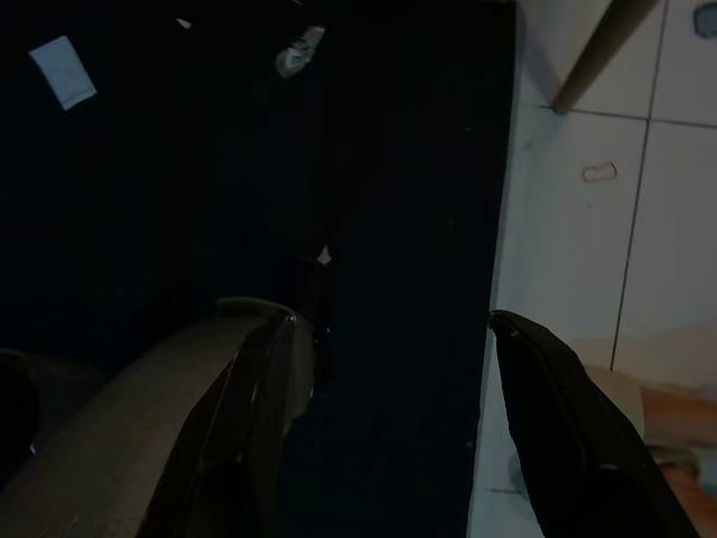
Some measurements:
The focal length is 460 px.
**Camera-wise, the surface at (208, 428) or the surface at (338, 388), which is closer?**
The surface at (208, 428)

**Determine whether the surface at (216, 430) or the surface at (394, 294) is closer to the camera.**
The surface at (216, 430)

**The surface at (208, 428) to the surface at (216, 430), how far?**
0.2 cm

